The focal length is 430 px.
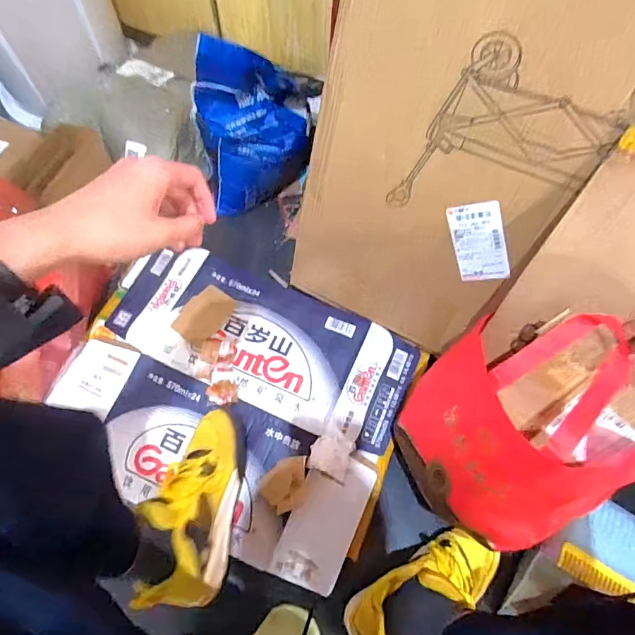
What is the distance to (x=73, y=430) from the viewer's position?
474 mm

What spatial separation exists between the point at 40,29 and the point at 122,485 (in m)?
1.047

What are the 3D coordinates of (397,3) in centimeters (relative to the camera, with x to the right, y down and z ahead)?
(10.0, -39.1, 54.2)

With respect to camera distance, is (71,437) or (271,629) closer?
(71,437)

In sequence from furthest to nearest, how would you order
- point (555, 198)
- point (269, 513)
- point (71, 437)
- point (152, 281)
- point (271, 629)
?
point (152, 281) → point (269, 513) → point (271, 629) → point (555, 198) → point (71, 437)

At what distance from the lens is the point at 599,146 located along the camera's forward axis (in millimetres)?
526

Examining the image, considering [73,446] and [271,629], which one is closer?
[73,446]

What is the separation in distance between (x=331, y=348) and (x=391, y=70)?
1.573 ft

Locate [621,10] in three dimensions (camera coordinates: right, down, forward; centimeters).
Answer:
(32.0, -32.3, 45.6)

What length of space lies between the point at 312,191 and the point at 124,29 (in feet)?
3.247

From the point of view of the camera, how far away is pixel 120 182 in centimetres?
31.2

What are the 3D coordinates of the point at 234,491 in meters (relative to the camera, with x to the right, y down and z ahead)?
(-0.135, 0.282, 0.705)

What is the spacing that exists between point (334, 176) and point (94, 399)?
61.0 centimetres

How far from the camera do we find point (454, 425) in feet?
1.923

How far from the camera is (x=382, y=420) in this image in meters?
0.801

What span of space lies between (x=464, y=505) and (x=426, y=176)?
1.551ft

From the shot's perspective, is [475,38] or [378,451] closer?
[475,38]

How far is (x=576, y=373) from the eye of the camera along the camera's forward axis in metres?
0.533

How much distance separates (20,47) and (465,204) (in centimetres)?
111.3

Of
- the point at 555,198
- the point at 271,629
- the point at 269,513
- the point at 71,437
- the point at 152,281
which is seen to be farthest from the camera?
the point at 152,281

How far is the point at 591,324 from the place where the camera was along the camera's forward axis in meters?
0.511

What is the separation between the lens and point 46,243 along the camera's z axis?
0.914ft

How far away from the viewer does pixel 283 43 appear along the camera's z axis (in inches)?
44.00
